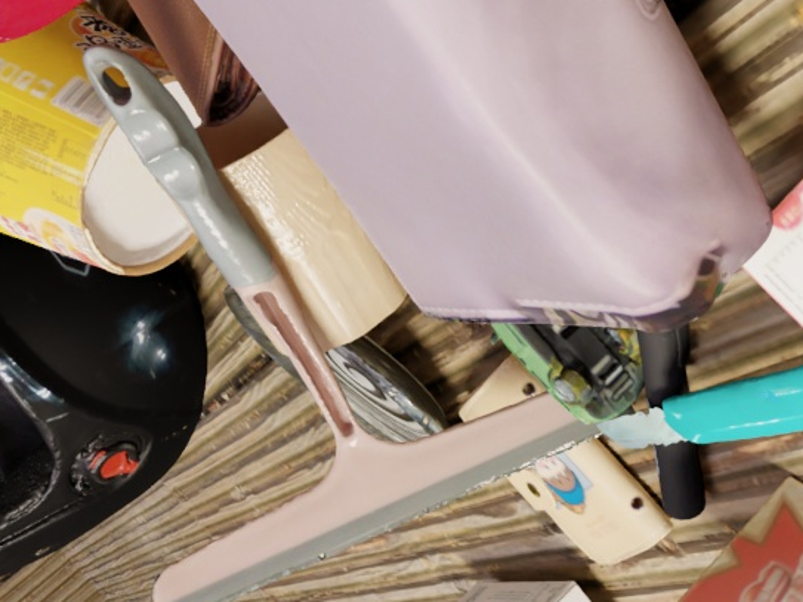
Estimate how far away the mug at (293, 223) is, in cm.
65.5
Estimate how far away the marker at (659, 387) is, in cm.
57.1
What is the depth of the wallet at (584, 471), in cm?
68.6
